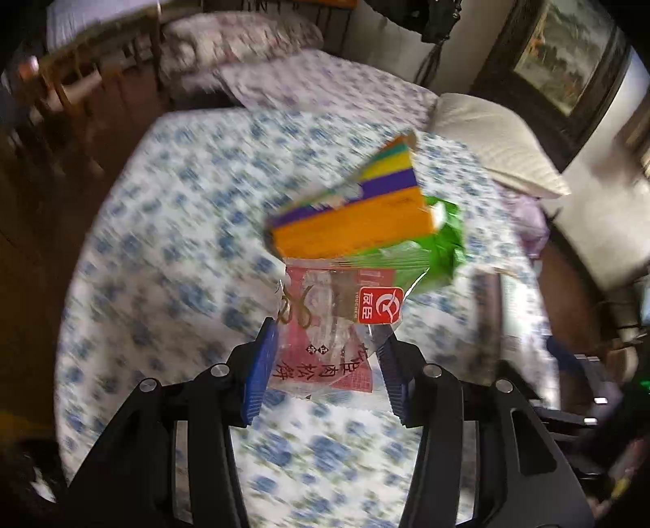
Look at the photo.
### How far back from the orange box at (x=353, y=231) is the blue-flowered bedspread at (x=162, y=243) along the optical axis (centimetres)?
about 2.3 cm

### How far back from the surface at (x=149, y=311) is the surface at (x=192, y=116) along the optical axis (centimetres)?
about 11.2 cm

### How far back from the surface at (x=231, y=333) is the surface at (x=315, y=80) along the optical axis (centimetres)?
about 68.9 cm

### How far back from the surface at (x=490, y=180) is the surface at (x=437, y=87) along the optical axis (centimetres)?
about 73.7 cm

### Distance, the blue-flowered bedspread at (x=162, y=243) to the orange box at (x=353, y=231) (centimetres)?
about 15.3 cm

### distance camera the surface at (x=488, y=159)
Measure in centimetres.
about 45.3 cm

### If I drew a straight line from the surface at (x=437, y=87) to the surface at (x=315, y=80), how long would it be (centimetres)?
about 72.4 cm

